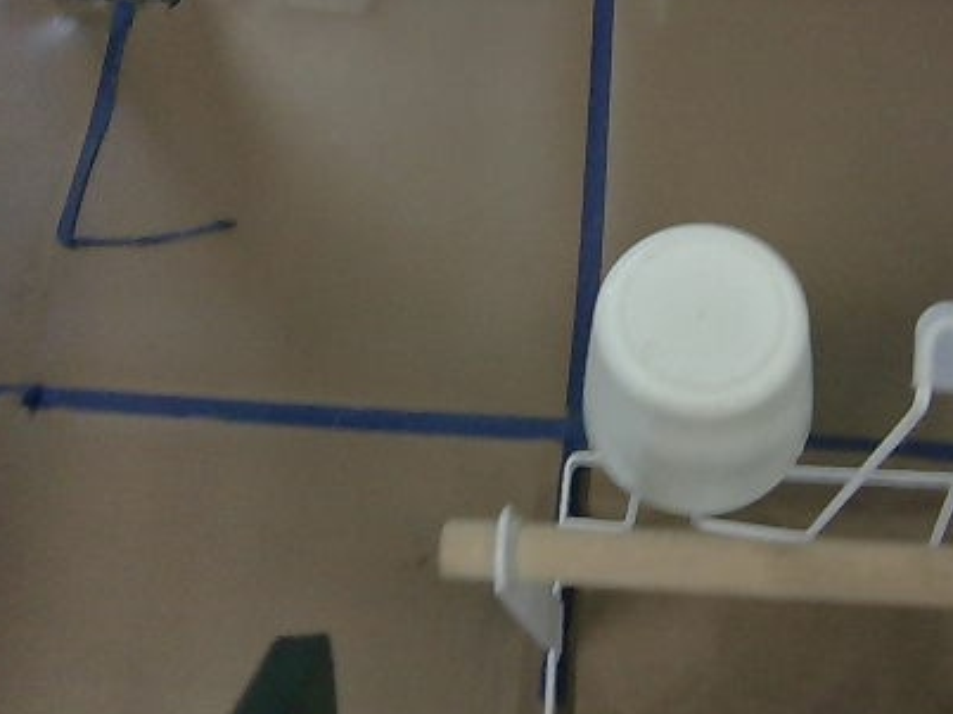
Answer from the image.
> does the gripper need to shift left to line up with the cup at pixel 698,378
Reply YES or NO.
NO
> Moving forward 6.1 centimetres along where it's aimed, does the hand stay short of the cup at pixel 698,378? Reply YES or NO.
YES
